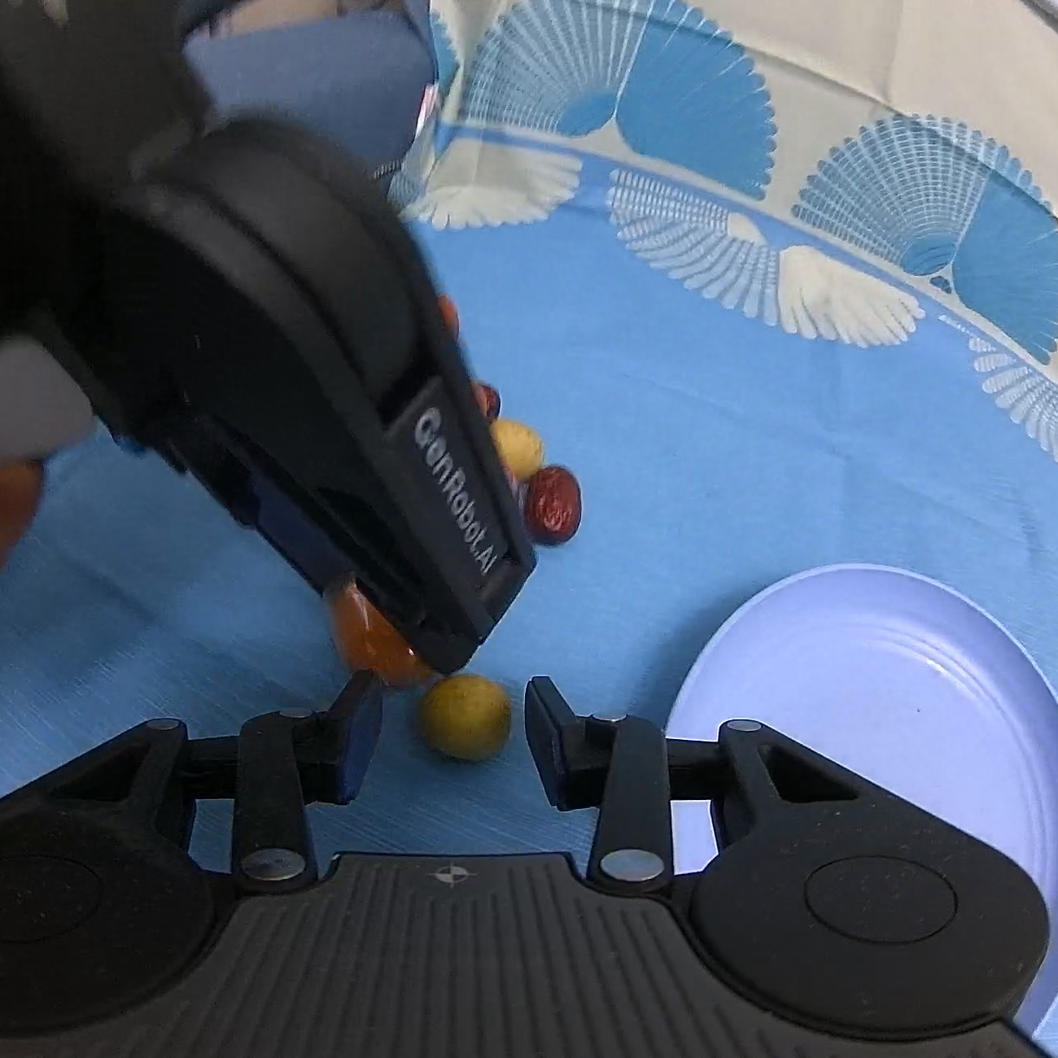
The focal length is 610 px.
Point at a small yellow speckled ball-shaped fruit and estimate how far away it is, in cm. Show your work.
Location: (465, 718)
Edge pixels: (419, 715), (510, 719)
Apparent size = √((510 - 419)² + (719 - 715)²) = 91 px
Physical size ≈ 2.6 cm
Distance = focal length × physical size / apparent size = 610 × 2.6 / 91 = 17.4 cm
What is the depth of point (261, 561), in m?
0.222
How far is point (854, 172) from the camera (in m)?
0.337
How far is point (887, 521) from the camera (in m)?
0.239
